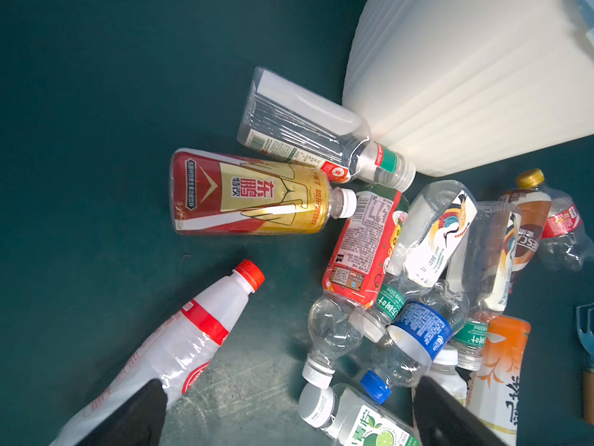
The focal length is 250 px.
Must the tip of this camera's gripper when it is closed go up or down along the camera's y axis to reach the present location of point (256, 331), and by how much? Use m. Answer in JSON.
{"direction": "down", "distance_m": 0.056}

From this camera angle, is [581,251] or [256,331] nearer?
[256,331]

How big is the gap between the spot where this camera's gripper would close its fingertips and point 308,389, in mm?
204

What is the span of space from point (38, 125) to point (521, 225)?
55.8 cm

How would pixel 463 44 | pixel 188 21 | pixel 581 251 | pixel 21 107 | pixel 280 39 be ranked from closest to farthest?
pixel 463 44, pixel 21 107, pixel 188 21, pixel 280 39, pixel 581 251

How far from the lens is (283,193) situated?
225mm

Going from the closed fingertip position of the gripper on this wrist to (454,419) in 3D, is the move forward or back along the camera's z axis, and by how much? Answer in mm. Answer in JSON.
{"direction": "back", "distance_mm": 22}

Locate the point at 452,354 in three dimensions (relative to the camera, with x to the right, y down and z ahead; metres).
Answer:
(0.191, 0.152, 0.303)

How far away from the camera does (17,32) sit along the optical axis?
0.736 feet

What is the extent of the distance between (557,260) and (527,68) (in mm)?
373

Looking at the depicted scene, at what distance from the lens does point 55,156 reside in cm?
22.3

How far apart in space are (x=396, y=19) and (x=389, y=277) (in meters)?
0.227

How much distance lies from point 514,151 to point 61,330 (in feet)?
1.512

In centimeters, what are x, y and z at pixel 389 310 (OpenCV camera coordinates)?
(10.4, 9.3, 27.9)

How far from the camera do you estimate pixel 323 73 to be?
1.061ft

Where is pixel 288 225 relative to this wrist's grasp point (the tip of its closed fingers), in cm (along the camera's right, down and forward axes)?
(-0.5, -5.4, 14.6)

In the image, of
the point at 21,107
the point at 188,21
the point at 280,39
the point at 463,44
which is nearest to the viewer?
the point at 463,44

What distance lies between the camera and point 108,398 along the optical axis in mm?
182

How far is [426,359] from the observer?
0.887ft

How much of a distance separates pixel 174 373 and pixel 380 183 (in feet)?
0.851

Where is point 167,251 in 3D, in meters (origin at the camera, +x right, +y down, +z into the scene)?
(-0.130, 0.027, 0.246)

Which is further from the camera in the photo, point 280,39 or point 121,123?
point 280,39

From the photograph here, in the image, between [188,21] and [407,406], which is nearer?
[188,21]

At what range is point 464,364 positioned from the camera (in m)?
0.320

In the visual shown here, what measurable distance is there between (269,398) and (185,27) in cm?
38.4

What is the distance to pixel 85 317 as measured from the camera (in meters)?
0.219

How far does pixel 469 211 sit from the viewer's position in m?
0.300
